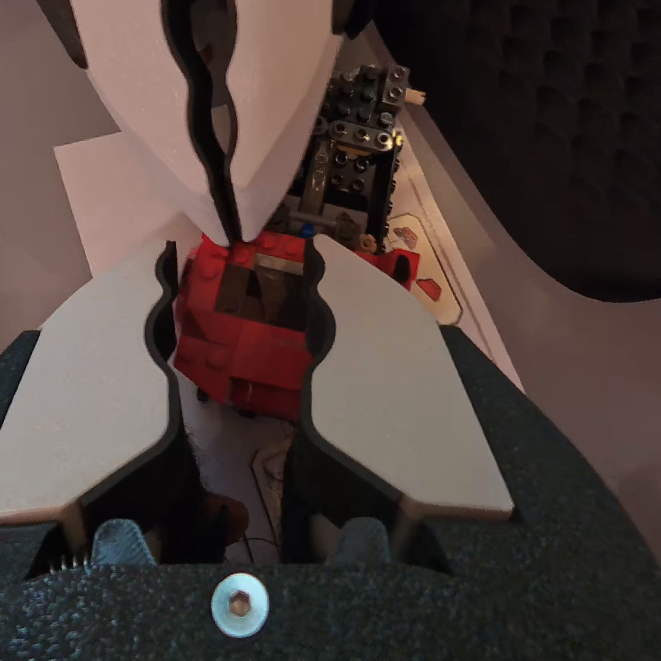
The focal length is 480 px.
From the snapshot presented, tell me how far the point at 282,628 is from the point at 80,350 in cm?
5.7

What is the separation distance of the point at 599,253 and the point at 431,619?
0.533 feet

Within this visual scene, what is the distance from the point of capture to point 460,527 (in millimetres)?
68

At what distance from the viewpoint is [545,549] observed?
0.07 metres

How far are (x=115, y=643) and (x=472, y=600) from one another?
3.7cm

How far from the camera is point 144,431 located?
2.80 inches

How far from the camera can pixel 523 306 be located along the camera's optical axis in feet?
0.63

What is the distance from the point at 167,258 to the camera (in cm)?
10.9

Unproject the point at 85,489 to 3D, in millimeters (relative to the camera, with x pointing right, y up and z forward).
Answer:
(-34, -21, 63)

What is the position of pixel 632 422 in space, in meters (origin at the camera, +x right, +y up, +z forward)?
(0.101, -0.029, 0.196)

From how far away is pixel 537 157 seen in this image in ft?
0.59

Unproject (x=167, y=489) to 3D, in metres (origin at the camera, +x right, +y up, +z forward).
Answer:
(-0.026, -0.024, 0.074)

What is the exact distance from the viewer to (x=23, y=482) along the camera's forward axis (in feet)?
0.20

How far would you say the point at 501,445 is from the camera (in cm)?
7.9

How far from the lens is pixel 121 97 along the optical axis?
0.333 ft
